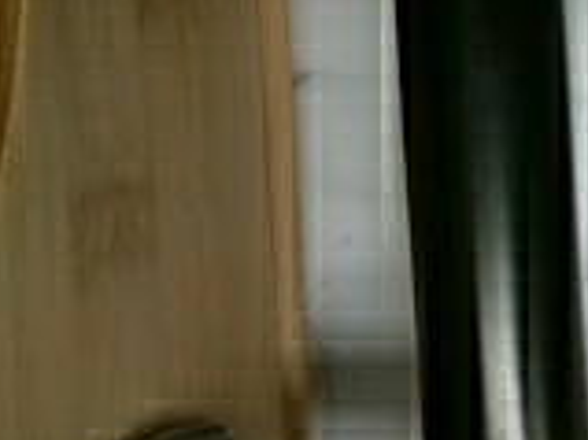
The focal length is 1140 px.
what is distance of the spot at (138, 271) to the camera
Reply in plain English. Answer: 163 mm or so.
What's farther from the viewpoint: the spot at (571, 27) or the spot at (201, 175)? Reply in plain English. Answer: the spot at (571, 27)
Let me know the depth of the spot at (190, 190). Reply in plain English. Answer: About 180 mm from the camera.
